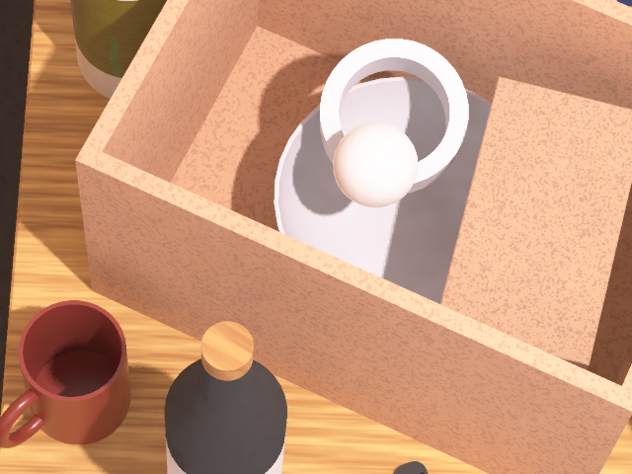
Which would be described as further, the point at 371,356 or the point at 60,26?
the point at 60,26

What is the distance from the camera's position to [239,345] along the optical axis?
1.246 m

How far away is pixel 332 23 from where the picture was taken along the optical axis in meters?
1.611

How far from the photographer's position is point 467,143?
5.189 ft

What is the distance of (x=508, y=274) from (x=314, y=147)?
0.678 ft

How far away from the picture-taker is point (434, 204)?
1586mm

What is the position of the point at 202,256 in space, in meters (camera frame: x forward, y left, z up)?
(1.421, 0.073, -0.013)

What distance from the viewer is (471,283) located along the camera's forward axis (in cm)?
141.6

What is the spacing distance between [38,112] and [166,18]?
0.804 feet

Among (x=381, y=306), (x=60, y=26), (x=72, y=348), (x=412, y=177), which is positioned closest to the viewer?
(x=381, y=306)

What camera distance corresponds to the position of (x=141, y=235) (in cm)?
143.8

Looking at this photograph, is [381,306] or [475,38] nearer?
[381,306]

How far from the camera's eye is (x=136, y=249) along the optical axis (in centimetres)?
146.4

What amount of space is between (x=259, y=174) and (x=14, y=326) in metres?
0.212

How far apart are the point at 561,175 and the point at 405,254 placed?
0.169m

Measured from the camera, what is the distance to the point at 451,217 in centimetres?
158.3

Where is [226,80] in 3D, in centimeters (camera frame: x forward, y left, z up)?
(164.6, 6.7, 11.8)

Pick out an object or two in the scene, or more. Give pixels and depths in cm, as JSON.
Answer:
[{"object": "bottle", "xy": [225, 410], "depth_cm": 129.8}]
